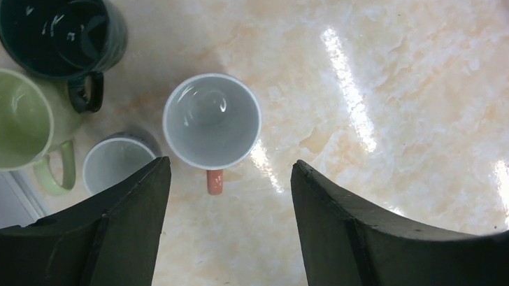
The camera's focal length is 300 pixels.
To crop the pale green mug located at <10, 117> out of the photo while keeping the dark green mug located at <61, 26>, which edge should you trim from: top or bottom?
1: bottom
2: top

1: bottom

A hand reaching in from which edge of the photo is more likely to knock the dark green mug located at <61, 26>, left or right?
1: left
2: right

1: left

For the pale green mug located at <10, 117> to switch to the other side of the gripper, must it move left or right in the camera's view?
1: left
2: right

2: right

